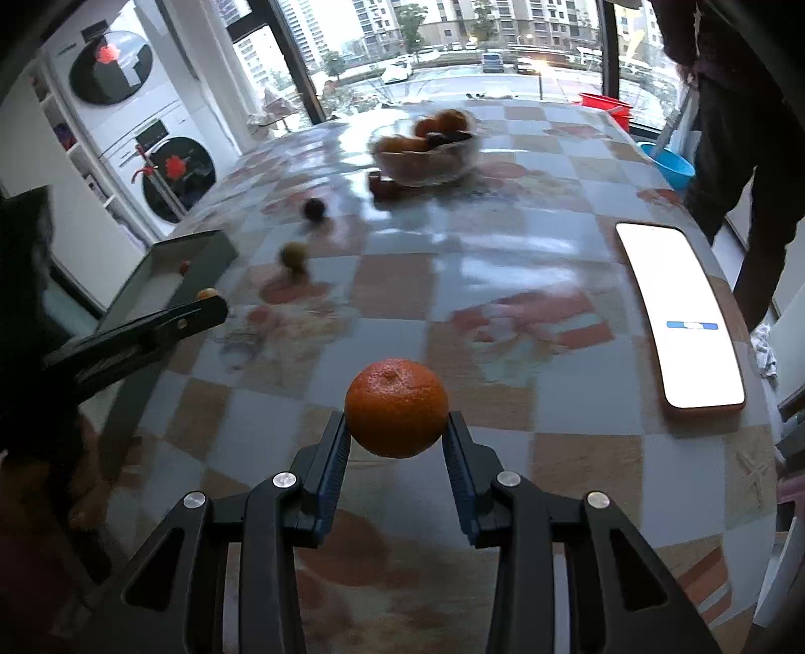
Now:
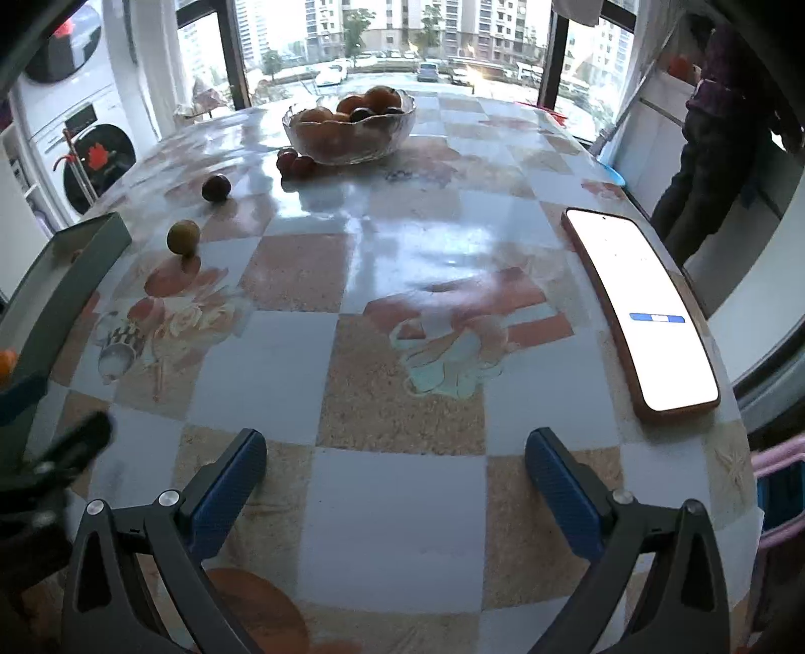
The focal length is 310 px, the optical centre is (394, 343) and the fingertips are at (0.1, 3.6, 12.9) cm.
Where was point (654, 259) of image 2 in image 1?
[697, 266]
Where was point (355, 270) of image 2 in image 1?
[439, 284]
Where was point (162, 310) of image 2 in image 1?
[279, 315]
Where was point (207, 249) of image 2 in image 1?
[314, 265]
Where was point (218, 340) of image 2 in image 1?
[330, 340]
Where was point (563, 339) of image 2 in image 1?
[604, 343]
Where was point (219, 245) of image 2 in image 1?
[324, 262]
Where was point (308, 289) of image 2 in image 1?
[402, 300]
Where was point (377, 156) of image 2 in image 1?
[452, 178]
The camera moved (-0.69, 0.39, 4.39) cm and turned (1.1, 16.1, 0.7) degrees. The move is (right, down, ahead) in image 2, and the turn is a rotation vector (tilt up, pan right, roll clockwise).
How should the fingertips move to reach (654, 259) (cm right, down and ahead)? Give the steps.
Same point in image 1: (697, 266)
Lens distortion: too large to triangulate
Depth by eye ~ 15.7 cm
Right of the camera ~ 18.6 cm
Down from the camera ~ -6.0 cm
Offset = (right, down, depth) - fingertips = (18.6, -6.0, 15.7) - (0.1, 3.6, 12.9) = (18.5, -9.6, 2.8) cm
If I closed now, would that point be between the fingertips? no
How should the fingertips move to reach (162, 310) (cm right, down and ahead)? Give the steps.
Same point in image 1: (279, 315)
Lens distortion: too large to triangulate
Depth by eye ~ 15.2 cm
Right of the camera ~ -14.4 cm
Down from the camera ~ -2.1 cm
Offset = (right, down, depth) - fingertips = (-14.4, -2.1, 15.2) - (0.1, 3.6, 12.9) = (-14.5, -5.7, 2.3) cm
If I closed now, would that point be between the fingertips? no
